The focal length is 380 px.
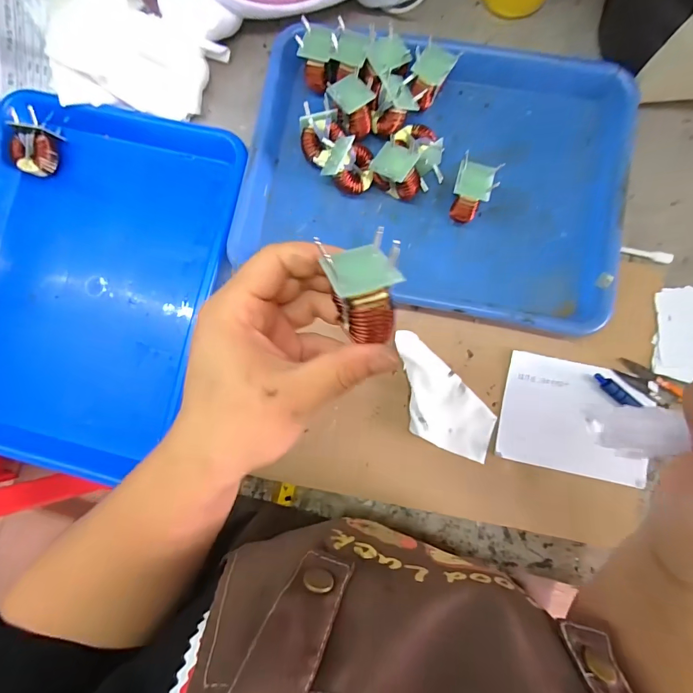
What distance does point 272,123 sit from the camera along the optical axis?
357 mm

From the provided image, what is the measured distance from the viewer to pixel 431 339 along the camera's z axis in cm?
35.0

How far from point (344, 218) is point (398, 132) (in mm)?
91

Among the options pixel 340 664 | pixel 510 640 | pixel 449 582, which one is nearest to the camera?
pixel 340 664

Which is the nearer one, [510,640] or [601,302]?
[510,640]

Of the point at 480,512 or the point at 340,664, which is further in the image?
the point at 480,512

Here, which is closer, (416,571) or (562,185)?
(416,571)

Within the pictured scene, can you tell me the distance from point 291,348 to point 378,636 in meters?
0.152

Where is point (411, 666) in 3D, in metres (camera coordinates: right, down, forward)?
(0.031, 0.152, 0.183)

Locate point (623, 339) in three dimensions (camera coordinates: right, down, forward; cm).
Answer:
(24.9, -0.7, 34.5)

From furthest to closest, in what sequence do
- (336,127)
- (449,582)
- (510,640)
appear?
1. (336,127)
2. (449,582)
3. (510,640)

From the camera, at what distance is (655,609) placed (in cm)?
18.6

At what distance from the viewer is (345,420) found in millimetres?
345

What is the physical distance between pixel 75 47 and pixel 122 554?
406 millimetres

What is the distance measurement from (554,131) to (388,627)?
41.5cm

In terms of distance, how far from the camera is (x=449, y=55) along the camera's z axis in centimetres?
33.1

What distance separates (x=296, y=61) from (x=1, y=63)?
28.6 centimetres

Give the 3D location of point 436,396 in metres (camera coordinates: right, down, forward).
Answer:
(0.079, 0.044, 0.337)

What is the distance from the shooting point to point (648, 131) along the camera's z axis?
35.8 cm

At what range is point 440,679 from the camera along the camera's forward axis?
0.592 feet

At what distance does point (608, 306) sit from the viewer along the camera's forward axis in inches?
12.45

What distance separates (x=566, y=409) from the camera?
331 millimetres

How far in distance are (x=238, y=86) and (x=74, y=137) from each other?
0.563ft
